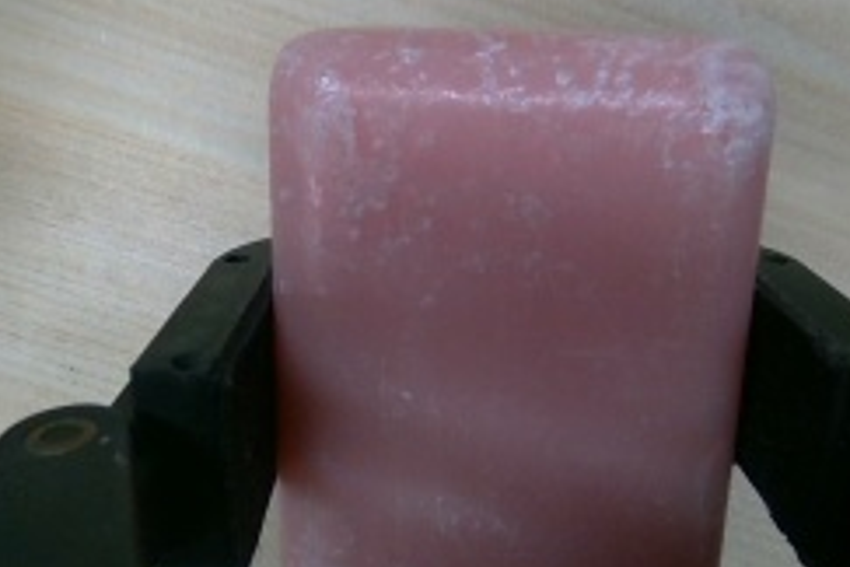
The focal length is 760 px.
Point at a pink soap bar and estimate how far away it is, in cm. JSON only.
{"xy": [519, 180], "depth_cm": 7.3}
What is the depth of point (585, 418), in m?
0.08
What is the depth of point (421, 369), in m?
0.08
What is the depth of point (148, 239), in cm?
14.1
